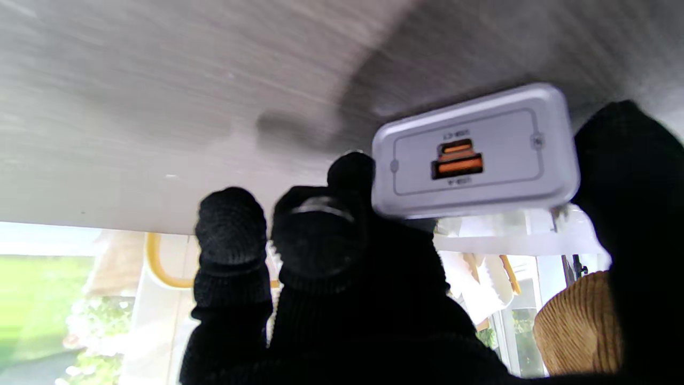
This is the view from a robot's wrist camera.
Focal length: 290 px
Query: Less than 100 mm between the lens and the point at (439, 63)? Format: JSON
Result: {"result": true}
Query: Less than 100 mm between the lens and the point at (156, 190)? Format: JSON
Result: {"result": false}
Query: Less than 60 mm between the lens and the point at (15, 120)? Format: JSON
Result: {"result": false}
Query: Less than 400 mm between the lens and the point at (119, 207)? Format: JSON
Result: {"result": true}
